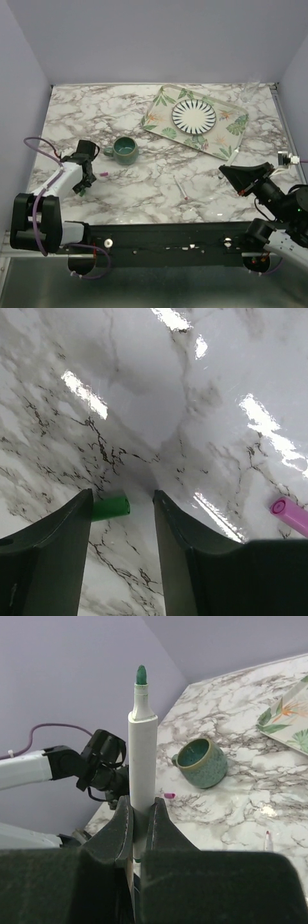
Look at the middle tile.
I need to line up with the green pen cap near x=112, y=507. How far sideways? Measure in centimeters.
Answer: 0.7 centimetres to the left.
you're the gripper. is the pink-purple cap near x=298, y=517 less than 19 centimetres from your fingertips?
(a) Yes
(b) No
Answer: a
